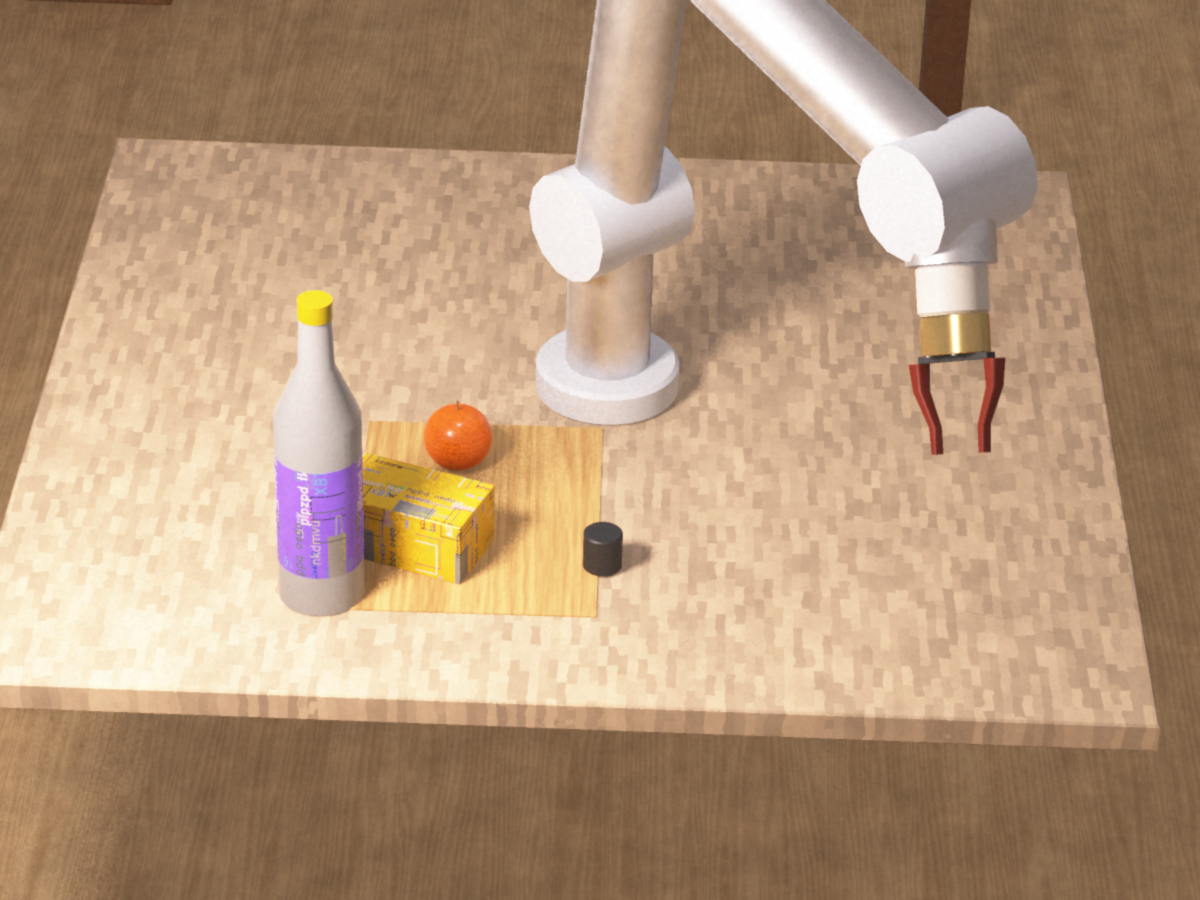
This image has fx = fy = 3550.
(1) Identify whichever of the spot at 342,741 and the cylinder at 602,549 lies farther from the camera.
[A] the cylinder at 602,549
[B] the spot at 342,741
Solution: [B] the spot at 342,741
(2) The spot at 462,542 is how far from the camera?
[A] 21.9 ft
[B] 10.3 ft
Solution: [B] 10.3 ft
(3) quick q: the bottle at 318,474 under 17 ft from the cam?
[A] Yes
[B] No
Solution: [A] Yes
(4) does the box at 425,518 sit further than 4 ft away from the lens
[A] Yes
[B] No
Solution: [A] Yes
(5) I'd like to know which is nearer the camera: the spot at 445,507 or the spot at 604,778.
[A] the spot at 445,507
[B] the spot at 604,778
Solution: [A] the spot at 445,507
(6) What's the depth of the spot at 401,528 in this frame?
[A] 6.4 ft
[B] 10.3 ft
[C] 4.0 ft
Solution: [B] 10.3 ft
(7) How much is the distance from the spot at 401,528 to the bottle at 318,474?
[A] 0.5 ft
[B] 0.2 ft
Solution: [A] 0.5 ft
